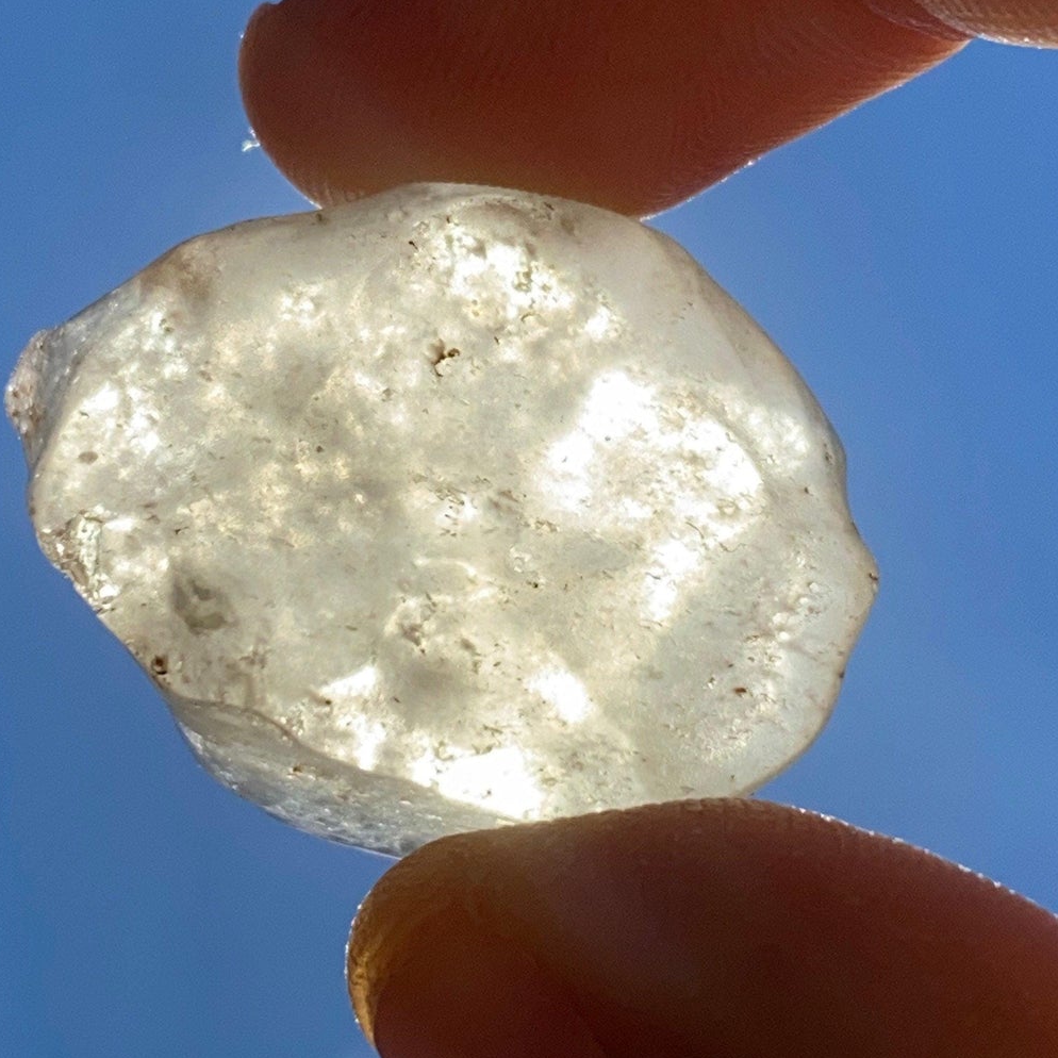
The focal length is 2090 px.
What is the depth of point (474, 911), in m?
0.06
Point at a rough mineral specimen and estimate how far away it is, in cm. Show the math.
Location: (450, 512)
Edges: (7, 407), (869, 604)
Size in the image = √((869 − 7)² + (604 − 407)²) = 884 px
True size ≈ 3.2 cm
Depth = focal length × true size / size in the image = 2090 × 3.2 / 884 = 7.6 cm
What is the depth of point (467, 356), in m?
0.07
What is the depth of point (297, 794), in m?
0.08
